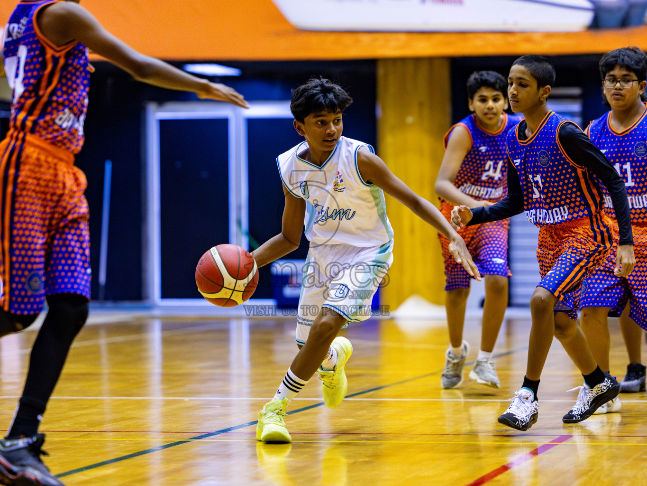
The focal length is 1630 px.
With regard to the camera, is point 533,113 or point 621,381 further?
point 621,381

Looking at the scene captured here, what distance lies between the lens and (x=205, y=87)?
5.15 m

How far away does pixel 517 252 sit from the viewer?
22.3m

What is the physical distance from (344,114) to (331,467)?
1716cm

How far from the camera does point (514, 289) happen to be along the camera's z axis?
22496 millimetres

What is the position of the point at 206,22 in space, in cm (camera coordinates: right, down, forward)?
(-138, -259, 1920)

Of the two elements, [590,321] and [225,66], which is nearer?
[590,321]

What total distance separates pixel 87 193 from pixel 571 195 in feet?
58.9

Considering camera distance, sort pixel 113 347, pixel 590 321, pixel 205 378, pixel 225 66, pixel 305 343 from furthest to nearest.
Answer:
pixel 225 66, pixel 113 347, pixel 205 378, pixel 590 321, pixel 305 343

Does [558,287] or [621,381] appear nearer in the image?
[558,287]

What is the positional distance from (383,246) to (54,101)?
2548 mm

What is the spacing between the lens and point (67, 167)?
17.6ft

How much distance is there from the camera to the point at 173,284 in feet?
80.6

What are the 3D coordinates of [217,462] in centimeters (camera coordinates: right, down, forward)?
(-40, 83, 616)

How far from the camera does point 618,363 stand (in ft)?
38.4

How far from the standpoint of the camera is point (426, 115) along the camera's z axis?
21.3 meters

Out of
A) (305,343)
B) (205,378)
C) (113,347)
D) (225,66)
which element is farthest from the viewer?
(225,66)

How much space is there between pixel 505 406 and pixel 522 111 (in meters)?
1.86

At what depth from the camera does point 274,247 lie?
7.83 metres

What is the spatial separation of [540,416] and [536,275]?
14.3 m

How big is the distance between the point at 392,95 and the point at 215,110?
369 cm

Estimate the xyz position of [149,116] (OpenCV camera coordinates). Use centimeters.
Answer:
(-261, -189, 2447)

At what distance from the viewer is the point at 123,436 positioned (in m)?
7.18
